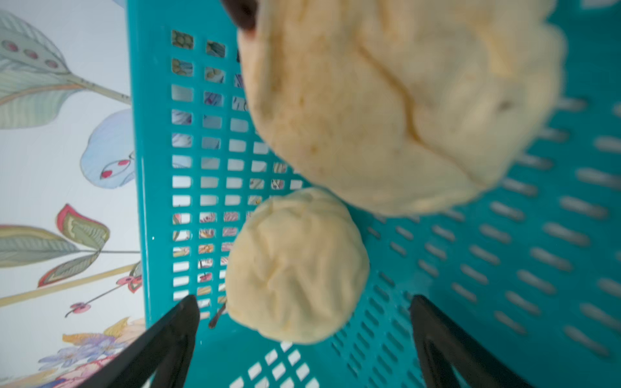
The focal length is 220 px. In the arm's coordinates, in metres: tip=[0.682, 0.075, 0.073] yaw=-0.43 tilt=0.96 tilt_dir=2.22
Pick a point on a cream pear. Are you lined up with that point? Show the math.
Cream pear: at (295, 265)
Where the gripper would land if lowered straight down: (304, 309)
Gap right in the image ≈ 0.004 m
Gap up in the image ≈ 0.022 m
Image right, in the arm's axes = (cos(yaw), sin(yaw)) = (cos(-0.43), sin(-0.43)) = (0.909, -0.417)
Image up, in the arm's axes = (-sin(yaw), cos(yaw)) = (0.417, 0.909)
Move = gap right × image right + gap up × image up = 0.004 × (0.909, -0.417) + 0.022 × (0.417, 0.909) = (0.013, 0.018) m
Target = tip + move = (0.682, 0.075) + (0.013, 0.018) = (0.695, 0.093) m
Distance to move = √(0.013² + 0.018²) = 0.022 m
Lined up (within 0.02 m)? 0.022 ≥ 0.02, so no
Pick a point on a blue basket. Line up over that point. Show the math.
Blue basket: at (154, 134)
Where the gripper would land if lowered straight down: (304, 309)
Gap right in the image ≈ -0.056 m
Gap up in the image ≈ 0.072 m
Image right, in the arm's axes = (cos(yaw), sin(yaw)) = (cos(-0.43), sin(-0.43)) = (0.909, -0.417)
Image up, in the arm's axes = (-sin(yaw), cos(yaw)) = (0.417, 0.909)
Move = gap right × image right + gap up × image up = -0.056 × (0.909, -0.417) + 0.072 × (0.417, 0.909) = (-0.021, 0.089) m
Target = tip + move = (0.682, 0.075) + (-0.021, 0.089) = (0.661, 0.164) m
Distance to move = √((-0.021)² + 0.089²) = 0.091 m
Lined up to begin with (within 0.02 m)? 0.091 ≥ 0.02, so no
